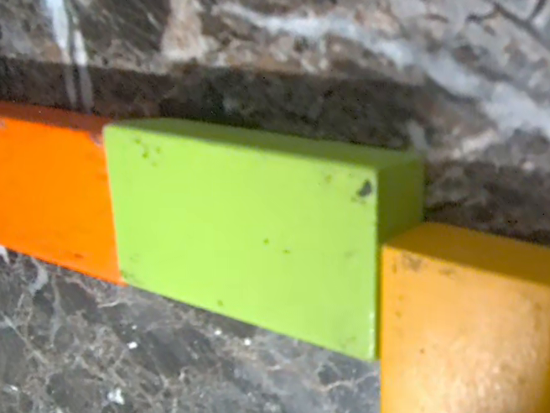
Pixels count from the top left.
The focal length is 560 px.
1. Verify: the short pale yellow-green block at [243, 228] has smaller depth from the camera than the spot at [70, 81].
Yes
2. Verify: the spot at [149, 351] has smaller depth from the camera than the spot at [408, 270].
No
3. Verify: the spot at [73, 379] has smaller depth from the camera than the spot at [391, 31].
No
4. From the camera, how far is the spot at [31, 197], in inches?
5.6 in
